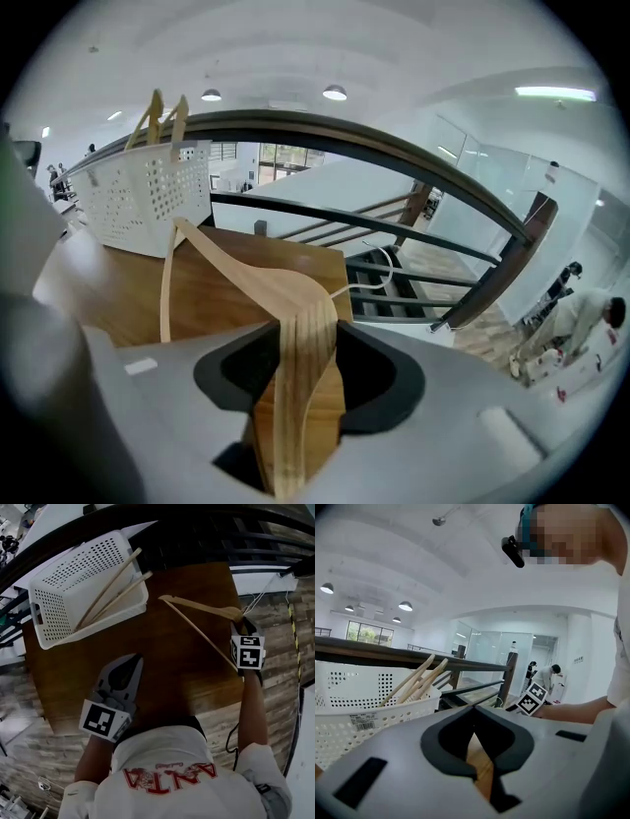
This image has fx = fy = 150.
Operator: please estimate depth for pixel (411, 204)
Round it. Tell me briefly.
Robot: Approximately 66in.
Operator: please estimate depth for pixel (390, 205)
Round it. Tell me briefly.
Robot: Approximately 70in.
Operator: please estimate depth for pixel (186, 184)
Round it. Tell me briefly.
Robot: Approximately 11in.
Operator: please estimate depth for pixel (352, 259)
Round it. Tell me briefly.
Robot: Approximately 84in.
Operator: please estimate depth for pixel (181, 269)
Round it. Tell me briefly.
Robot: Approximately 10in.
Operator: please estimate depth for pixel (195, 264)
Round it. Tell me briefly.
Robot: Approximately 10in.
Operator: In this picture, how far from the camera is pixel (199, 163)? Round it. Answer in a sentence.
Robot: It's roughly 12in from the lens.
Operator: How far are pixel (390, 205) and pixel (186, 184) from each other? Round it. Answer in a sentence.
Robot: The distance is about 81in.
